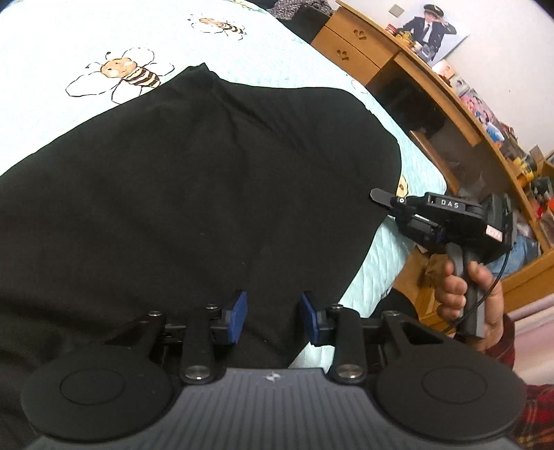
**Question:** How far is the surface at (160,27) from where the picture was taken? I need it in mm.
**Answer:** 290

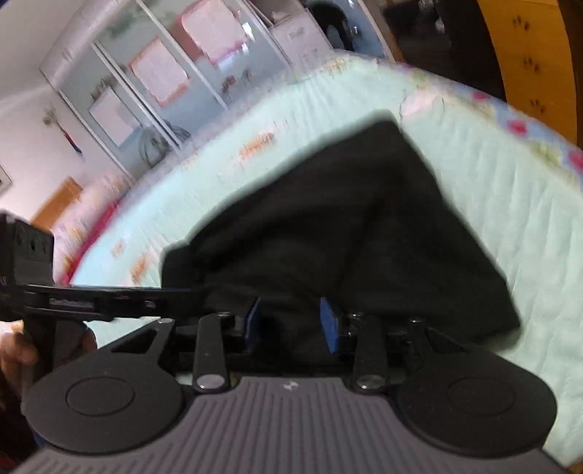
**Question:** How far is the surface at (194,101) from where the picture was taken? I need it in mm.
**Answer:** 2152

